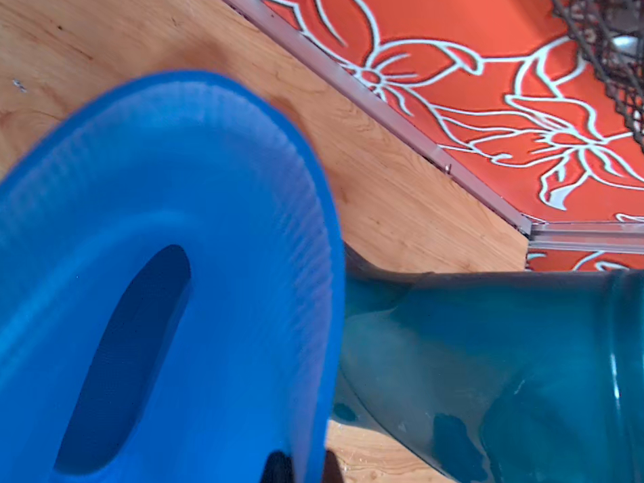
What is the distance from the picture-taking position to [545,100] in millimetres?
461

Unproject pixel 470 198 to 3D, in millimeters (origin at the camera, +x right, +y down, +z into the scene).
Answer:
(200, -57, 631)

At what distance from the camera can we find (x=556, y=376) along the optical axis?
231 mm

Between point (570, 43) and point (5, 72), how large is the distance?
0.421 meters

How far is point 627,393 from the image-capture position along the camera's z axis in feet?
0.686

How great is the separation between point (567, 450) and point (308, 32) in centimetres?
36.6

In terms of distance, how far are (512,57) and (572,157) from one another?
0.636 ft

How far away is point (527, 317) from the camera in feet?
0.808

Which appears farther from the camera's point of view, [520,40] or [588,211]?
[588,211]

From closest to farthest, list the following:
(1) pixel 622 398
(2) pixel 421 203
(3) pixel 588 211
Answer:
(1) pixel 622 398, (2) pixel 421 203, (3) pixel 588 211

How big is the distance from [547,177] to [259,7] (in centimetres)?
42.4

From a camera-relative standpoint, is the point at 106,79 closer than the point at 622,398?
No

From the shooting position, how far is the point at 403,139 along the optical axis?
0.534 m

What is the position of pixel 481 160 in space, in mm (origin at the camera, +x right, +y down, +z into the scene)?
(205, -99, 596)

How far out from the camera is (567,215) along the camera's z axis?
2.296ft

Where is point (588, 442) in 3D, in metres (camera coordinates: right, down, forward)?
(0.124, 0.087, 0.225)

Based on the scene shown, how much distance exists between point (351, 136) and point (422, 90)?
0.296 feet

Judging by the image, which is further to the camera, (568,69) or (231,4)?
(568,69)

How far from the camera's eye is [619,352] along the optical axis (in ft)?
0.684

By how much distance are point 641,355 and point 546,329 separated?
4.1cm

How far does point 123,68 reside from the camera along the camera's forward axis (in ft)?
1.028

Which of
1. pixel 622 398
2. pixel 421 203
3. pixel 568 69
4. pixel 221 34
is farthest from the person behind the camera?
pixel 421 203

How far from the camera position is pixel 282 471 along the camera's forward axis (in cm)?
9.1
